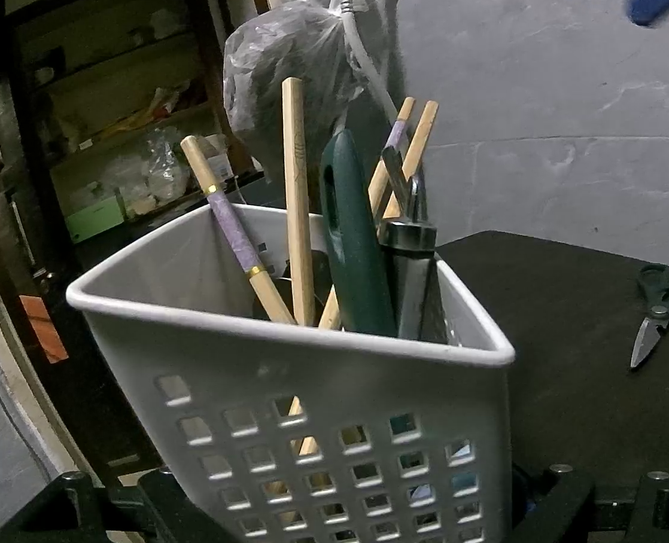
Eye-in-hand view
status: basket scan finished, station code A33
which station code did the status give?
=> A33
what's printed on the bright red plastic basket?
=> the basket isn't red, it's white or light grey
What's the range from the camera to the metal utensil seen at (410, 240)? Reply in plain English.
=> Somewhere near 5.3 in.
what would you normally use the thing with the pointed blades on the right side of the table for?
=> it looks like scissors, which are used for cutting things.
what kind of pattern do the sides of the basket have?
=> rows of small square holes
